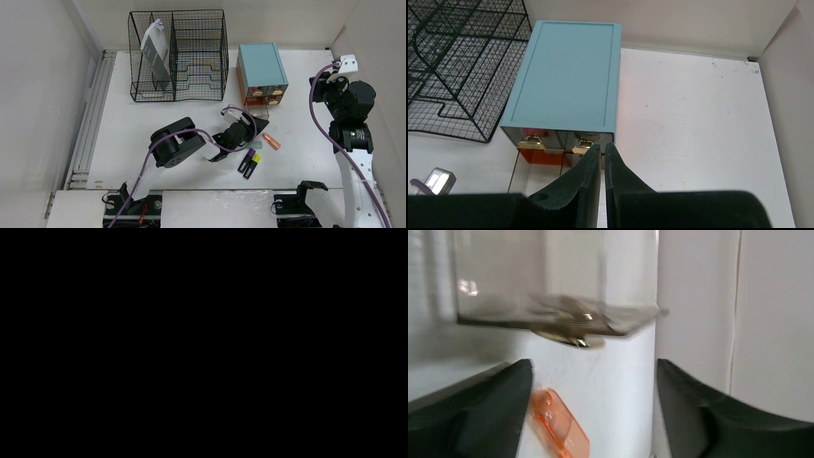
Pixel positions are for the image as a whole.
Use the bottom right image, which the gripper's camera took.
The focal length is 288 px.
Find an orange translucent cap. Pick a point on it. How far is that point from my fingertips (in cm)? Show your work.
Where the fingertips would meet: at (591, 364), depth ≈ 14.9 cm
Orange translucent cap: at (558, 429), depth ≈ 17.7 cm
Ahead = object depth − fingertip depth = 17.7 − 14.9 = 2.8 cm
Right of the fingertips ≈ -2.1 cm
Down from the fingertips ≈ 4.4 cm
Total distance = √(ahead² + right² + down²) = √(2.8² + (-2.1)² + 4.4²) = 5.6 cm
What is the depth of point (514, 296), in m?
0.147
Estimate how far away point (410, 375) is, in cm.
9.7
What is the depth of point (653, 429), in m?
0.566
